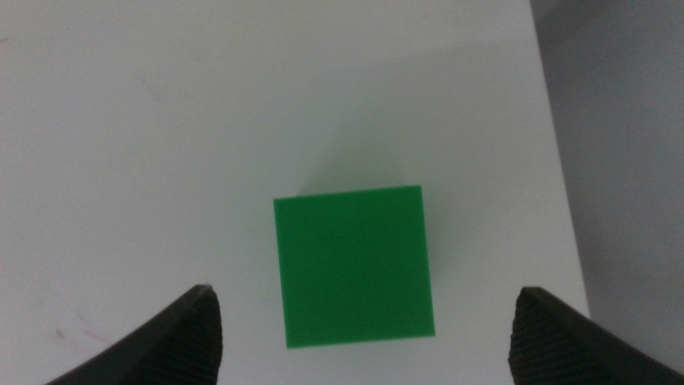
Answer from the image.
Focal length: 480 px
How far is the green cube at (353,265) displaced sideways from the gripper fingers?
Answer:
Left 0.2 cm.
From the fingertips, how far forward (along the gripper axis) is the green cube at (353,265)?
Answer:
3.7 cm.
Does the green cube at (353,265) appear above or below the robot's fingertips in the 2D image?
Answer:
Above.
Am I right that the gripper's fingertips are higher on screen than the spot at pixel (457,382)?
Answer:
Yes.
